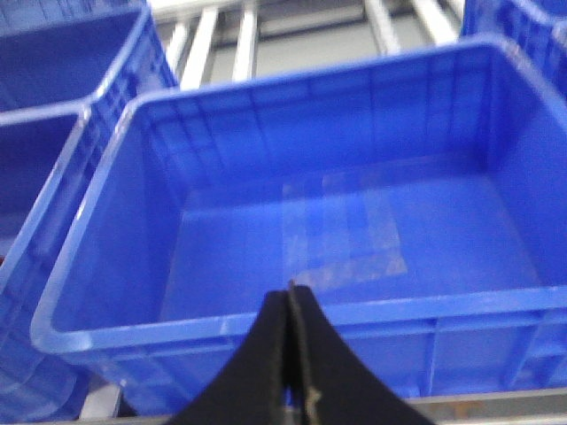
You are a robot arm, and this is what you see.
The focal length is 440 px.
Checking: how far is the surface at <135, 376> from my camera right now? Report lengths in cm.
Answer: about 34.3 cm
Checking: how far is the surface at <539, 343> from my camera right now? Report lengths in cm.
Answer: about 30.9 cm
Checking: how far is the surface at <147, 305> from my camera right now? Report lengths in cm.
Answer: about 46.9 cm
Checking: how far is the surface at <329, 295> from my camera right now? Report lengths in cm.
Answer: about 48.5 cm
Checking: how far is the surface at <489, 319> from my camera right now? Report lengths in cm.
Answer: about 28.1 cm
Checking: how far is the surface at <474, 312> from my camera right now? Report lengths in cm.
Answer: about 26.4 cm
